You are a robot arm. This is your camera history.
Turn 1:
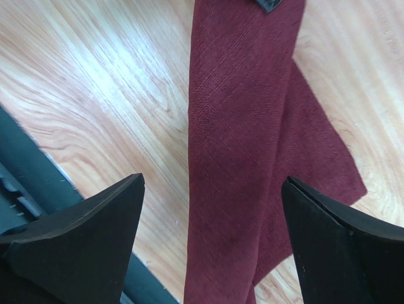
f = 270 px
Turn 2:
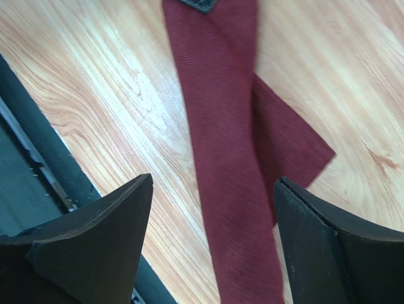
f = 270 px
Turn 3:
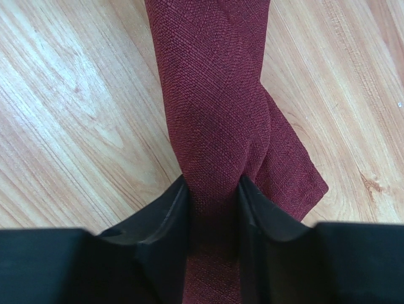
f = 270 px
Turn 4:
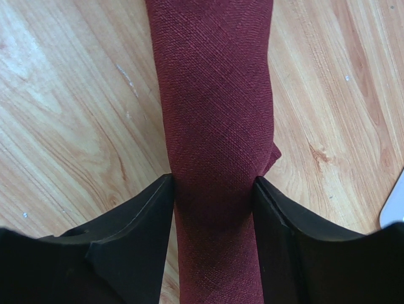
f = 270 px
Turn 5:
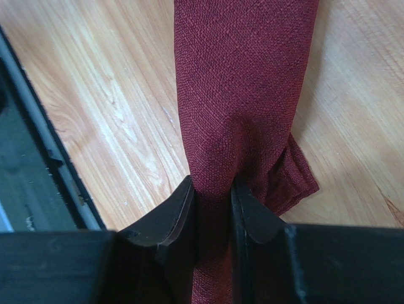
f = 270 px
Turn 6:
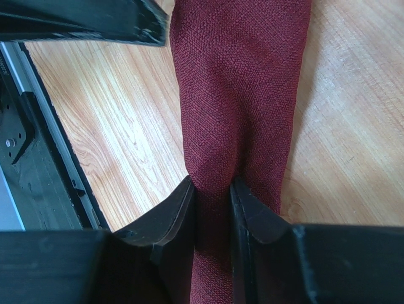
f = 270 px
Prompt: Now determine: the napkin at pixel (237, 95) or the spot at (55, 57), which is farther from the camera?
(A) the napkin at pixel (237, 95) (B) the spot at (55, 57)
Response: B

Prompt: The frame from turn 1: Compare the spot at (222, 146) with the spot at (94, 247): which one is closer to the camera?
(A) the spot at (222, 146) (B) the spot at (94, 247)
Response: B

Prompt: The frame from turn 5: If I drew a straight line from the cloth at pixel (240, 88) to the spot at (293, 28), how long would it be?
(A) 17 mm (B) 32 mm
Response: B

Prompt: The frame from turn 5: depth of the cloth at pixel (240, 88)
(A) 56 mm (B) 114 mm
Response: B

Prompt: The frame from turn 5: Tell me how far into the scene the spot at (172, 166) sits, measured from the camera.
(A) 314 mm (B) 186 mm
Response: B

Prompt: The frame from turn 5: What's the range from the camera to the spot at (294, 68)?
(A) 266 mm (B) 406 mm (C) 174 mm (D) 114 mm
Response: D

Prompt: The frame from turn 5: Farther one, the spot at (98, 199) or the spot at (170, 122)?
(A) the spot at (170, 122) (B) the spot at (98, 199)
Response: B

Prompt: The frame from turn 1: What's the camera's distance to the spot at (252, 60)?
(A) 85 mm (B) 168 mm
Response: B

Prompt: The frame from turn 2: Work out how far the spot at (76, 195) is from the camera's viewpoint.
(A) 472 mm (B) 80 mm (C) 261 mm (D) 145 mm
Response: C

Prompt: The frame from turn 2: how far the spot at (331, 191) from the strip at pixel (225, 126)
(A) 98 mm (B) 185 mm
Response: A

